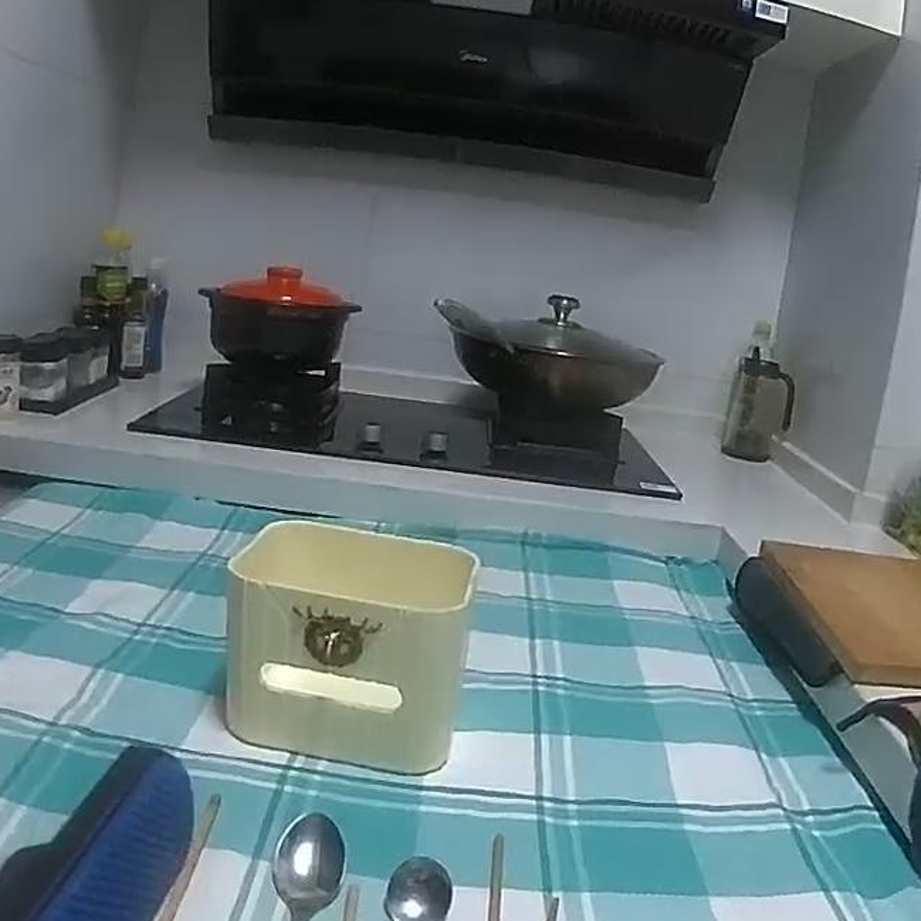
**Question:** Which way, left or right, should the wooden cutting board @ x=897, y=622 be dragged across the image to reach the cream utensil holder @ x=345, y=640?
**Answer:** Left.

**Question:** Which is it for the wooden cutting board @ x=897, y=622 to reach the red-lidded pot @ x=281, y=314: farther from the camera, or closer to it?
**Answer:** Farther.

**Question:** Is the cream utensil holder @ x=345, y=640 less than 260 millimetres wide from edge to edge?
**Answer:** Yep.

